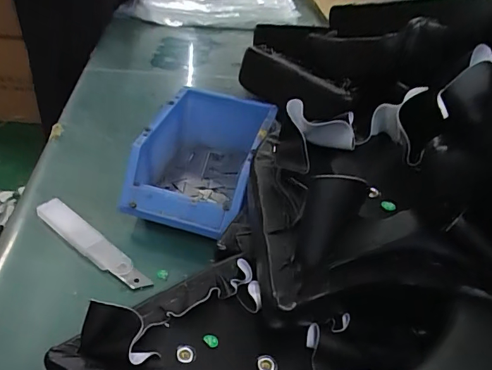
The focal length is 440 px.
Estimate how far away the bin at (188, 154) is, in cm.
47.9
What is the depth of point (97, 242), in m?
0.419
